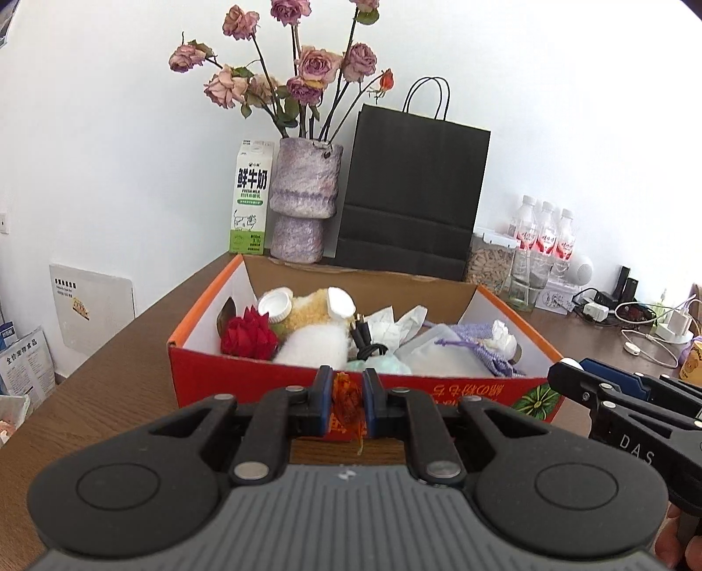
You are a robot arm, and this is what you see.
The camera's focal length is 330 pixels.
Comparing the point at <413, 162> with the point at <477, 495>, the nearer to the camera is the point at <477, 495>.
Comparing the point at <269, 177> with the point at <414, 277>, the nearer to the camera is the point at <414, 277>.
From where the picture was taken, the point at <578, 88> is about 0.553 m away.
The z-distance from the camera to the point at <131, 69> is 0.573 m.
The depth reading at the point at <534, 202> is 0.642 m.
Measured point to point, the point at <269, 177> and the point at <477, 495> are 0.639 m apart.
